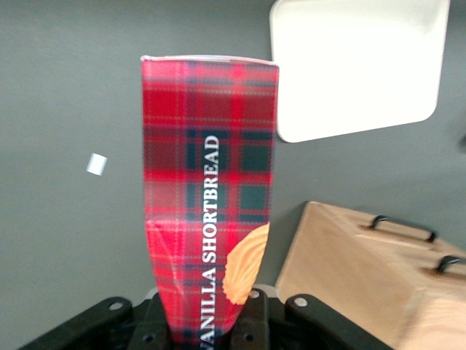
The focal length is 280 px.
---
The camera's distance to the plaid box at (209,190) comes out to 9.4 cm.
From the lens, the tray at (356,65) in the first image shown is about 56.5 cm away.
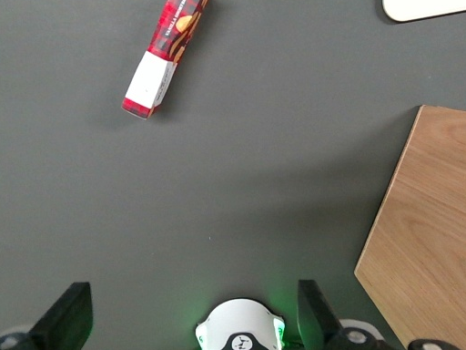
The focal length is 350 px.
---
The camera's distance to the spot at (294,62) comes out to 59.6 cm.
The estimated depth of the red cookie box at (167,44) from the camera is 48.9 cm.
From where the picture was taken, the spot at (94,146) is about 61.9 cm away.
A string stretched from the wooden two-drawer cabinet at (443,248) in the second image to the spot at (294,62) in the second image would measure 35.7 cm.
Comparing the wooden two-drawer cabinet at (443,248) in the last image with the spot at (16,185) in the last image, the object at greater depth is the spot at (16,185) in the last image.
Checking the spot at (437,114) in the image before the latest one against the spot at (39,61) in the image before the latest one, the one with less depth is the spot at (39,61) in the image before the latest one.
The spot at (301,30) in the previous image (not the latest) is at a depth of 52.1 cm.
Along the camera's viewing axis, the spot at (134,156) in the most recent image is 62.8 cm out.
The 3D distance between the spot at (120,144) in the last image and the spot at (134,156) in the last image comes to 3.2 cm.
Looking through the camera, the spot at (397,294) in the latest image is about 56.0 cm away.
